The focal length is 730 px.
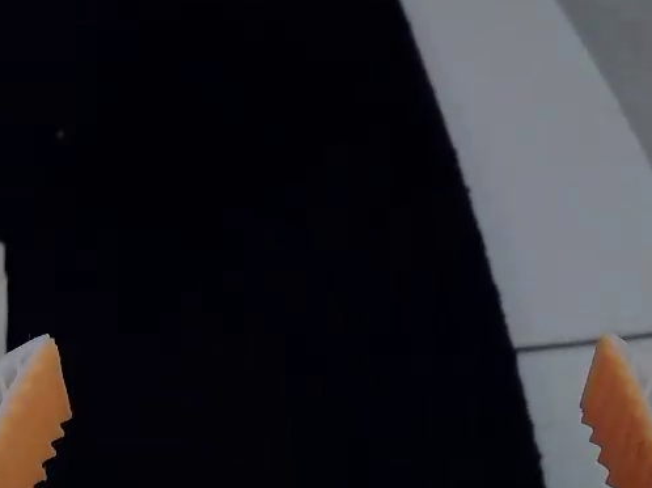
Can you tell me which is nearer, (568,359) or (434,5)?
(568,359)

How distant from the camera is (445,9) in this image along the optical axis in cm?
59.2

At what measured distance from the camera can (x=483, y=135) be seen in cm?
50.7

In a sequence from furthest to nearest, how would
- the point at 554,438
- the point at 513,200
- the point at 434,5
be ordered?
the point at 434,5, the point at 513,200, the point at 554,438

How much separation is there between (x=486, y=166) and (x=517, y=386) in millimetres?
172

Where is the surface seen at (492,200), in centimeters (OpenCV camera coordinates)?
(11.1, -2.9, 47.3)

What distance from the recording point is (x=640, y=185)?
0.517 m

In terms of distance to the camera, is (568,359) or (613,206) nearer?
(568,359)

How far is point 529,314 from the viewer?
0.426 m

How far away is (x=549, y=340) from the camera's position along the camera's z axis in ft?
1.372

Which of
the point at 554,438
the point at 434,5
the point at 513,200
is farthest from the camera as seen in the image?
the point at 434,5

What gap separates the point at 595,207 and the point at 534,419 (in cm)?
18.2

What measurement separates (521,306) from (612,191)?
0.145 metres

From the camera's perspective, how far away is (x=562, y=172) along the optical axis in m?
0.504

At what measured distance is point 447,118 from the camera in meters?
0.510

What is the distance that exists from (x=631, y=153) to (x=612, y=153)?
0.023 metres

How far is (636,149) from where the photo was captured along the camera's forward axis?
54.1 cm

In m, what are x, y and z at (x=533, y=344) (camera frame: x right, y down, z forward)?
(0.124, 0.060, 0.414)

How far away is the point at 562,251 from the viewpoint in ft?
1.509

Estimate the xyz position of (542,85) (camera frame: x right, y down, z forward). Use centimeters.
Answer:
(17.8, -13.0, 55.9)

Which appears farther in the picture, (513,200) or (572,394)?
(513,200)

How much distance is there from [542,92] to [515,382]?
10.83 inches

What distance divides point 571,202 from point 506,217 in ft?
0.202
